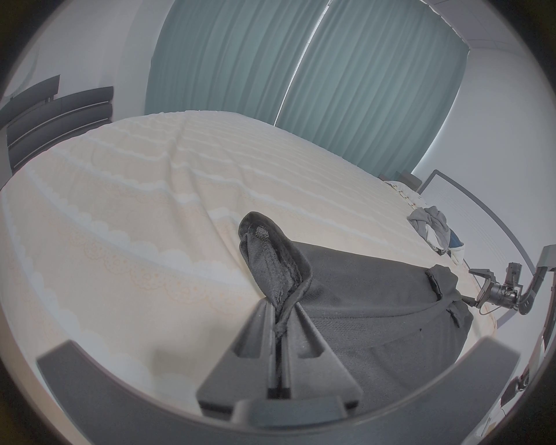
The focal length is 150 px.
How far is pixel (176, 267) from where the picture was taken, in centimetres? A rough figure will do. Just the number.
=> 10
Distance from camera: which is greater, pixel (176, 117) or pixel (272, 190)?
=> pixel (176, 117)
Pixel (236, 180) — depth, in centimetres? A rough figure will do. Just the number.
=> 23
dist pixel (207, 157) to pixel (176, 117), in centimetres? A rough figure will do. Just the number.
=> 37
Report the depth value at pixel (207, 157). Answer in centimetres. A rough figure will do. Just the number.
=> 25
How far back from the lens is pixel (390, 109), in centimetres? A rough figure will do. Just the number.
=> 106
